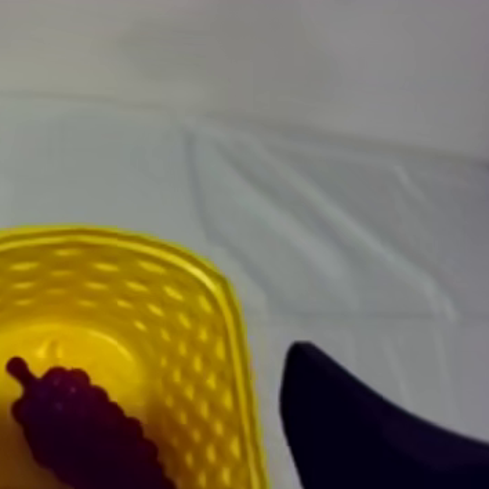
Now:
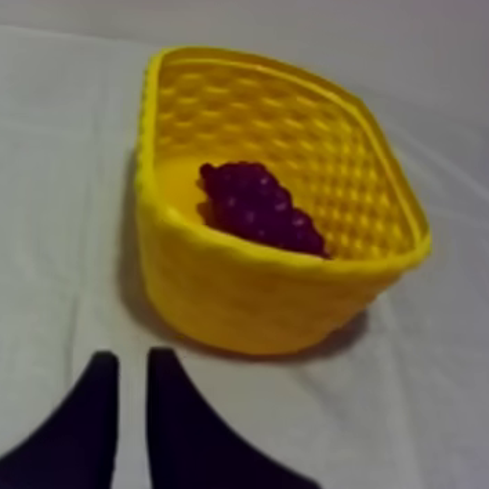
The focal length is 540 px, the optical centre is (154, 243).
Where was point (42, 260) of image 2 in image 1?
out of view
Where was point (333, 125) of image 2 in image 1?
[189, 296]
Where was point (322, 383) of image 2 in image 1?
out of view
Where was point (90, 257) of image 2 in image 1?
out of view
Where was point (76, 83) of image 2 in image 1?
out of view
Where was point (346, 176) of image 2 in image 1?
[198, 373]
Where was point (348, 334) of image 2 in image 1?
out of view
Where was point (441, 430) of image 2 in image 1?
out of view
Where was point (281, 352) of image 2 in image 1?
out of view
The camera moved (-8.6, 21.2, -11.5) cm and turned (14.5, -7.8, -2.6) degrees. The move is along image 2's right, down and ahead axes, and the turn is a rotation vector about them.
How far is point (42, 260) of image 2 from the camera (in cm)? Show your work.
Match in image 1: out of view, so can't triangulate
Depth by eye ≈ 36.0 cm
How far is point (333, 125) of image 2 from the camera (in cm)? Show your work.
Match in image 1: (189, 296)
Lens distortion: too large to triangulate
Depth by eye ≈ 41.7 cm
